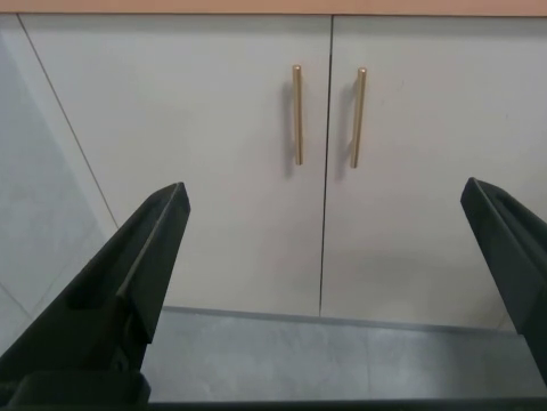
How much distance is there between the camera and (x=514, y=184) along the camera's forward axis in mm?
503

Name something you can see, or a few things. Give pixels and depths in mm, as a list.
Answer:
- cabinet doors (329,263): 670 mm

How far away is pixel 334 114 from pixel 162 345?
27.57 inches

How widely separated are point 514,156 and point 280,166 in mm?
317

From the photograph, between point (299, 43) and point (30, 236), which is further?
point (30, 236)

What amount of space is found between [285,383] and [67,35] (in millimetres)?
738

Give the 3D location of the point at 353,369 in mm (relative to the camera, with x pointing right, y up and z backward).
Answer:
(181, -368, -816)

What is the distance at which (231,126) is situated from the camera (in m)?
0.500

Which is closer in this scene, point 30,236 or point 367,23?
point 367,23

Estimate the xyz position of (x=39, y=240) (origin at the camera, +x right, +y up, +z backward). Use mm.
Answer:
(-345, -52, -570)

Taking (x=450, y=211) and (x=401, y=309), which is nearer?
(x=450, y=211)

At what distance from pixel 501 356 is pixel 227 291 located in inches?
25.30

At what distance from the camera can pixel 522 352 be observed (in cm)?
80.7

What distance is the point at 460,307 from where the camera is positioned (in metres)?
0.719

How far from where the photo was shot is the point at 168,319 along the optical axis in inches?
36.89

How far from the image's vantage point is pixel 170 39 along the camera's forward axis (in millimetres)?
436

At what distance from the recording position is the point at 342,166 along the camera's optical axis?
51.9cm

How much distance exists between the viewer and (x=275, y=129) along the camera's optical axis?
494 millimetres
